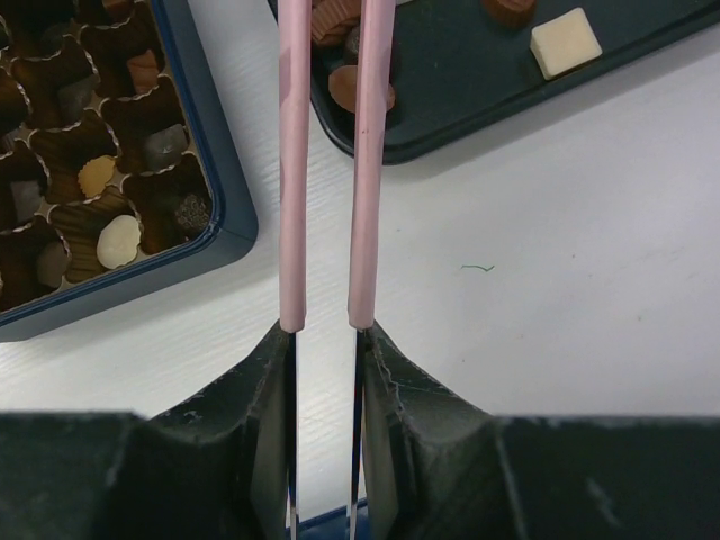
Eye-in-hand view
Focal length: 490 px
from the fingertips, is the dark tray seen at (468, 78) under 100 mm away
1: No
2: Yes

1: No

